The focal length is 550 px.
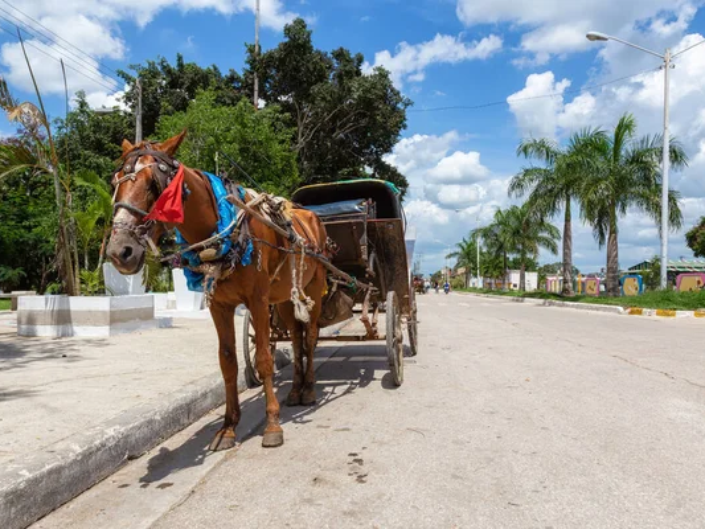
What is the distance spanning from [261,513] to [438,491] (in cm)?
101

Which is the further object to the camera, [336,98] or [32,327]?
[336,98]

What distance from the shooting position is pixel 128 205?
3.00m

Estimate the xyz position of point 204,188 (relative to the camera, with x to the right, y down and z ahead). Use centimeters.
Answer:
(-101, -52, 371)

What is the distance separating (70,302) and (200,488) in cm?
737

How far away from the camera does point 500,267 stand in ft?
239

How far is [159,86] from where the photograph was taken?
2752cm

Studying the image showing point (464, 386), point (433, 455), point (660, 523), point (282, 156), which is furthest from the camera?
point (282, 156)

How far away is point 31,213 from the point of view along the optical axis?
26.4 meters

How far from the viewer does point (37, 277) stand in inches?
1201

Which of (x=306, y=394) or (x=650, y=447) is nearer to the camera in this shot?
(x=650, y=447)

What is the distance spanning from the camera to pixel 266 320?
4.04 metres

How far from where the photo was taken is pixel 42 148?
8.96 metres

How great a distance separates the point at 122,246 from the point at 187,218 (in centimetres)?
73

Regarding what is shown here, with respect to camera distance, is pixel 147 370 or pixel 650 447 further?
pixel 147 370

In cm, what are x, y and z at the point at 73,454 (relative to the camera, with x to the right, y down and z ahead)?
(-162, 110, 314)

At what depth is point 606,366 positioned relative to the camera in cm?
730

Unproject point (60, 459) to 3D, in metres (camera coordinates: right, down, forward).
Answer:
(-1.64, 1.09, 3.03)

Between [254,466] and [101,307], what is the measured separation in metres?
6.92

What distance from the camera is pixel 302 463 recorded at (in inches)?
143

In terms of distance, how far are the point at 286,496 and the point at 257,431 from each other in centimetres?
142

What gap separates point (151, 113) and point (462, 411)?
2695 cm

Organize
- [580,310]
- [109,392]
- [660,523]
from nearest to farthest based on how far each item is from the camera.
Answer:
[660,523]
[109,392]
[580,310]
